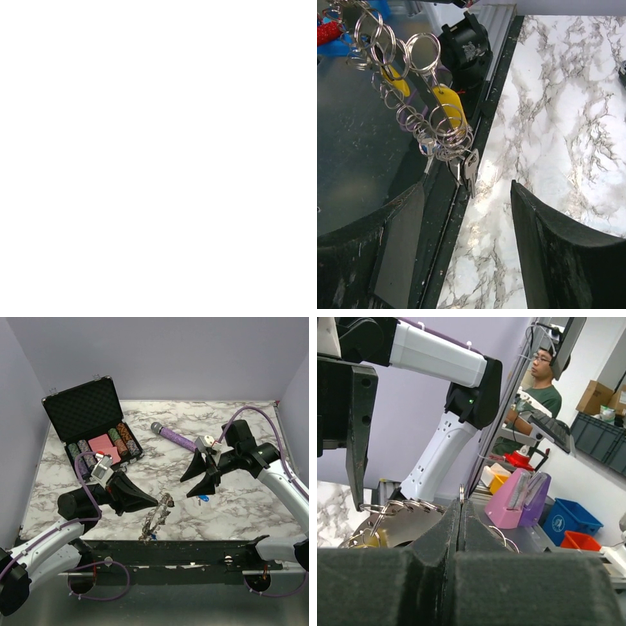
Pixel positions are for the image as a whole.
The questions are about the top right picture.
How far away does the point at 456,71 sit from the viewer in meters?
0.51

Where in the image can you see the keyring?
(438, 137)

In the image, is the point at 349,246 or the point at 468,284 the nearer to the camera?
the point at 349,246

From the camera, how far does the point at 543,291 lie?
3.12 inches

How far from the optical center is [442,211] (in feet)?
1.44

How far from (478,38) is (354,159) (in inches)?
13.59

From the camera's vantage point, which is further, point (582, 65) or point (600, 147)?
point (582, 65)

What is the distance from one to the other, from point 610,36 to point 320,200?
0.71m

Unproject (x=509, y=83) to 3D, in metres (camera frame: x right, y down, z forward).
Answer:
(0.084, -0.154, 0.551)

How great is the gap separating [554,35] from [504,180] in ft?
1.29

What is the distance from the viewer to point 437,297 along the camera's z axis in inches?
14.77

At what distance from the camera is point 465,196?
446 millimetres

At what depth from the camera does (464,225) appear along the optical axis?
419mm

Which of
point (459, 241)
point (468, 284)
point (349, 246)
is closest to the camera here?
point (349, 246)

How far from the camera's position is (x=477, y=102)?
1.754 ft

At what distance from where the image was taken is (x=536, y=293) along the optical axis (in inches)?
3.53

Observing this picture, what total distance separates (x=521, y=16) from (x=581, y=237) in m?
0.71

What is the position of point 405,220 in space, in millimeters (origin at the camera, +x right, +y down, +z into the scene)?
(-29, 29, 111)
